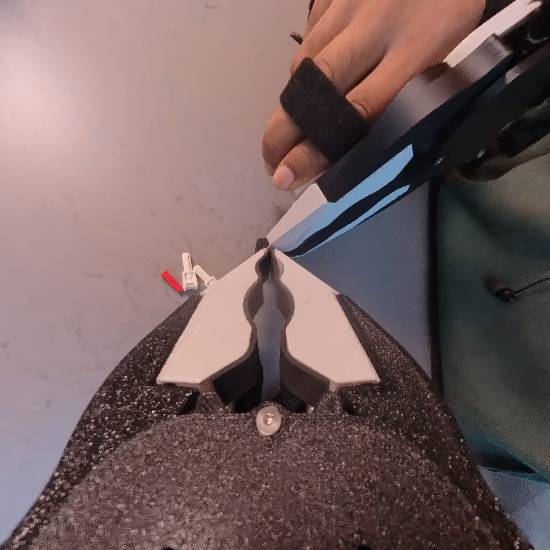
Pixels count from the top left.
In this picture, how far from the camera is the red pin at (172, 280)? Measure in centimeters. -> Approximately 14.0 centimeters.
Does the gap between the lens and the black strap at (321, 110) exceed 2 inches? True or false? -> True.
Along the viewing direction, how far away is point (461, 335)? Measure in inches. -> Approximately 8.5 inches.
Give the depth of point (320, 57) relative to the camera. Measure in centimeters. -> Approximately 9.9 centimeters.
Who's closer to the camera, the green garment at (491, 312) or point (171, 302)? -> Point (171, 302).
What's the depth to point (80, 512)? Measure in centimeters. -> Approximately 4.0 centimeters.
